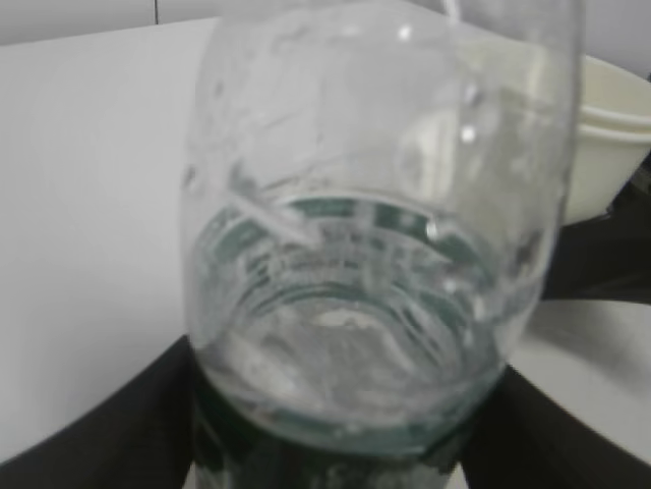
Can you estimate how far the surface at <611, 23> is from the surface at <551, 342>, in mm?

approx 547 mm

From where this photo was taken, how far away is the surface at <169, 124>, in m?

0.301 m or so.

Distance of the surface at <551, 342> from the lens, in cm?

Looks like 21.0 cm.

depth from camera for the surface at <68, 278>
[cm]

About 19.0 cm.

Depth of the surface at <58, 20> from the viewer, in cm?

Roughly 39.5 cm.

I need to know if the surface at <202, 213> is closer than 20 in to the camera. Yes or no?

Yes.

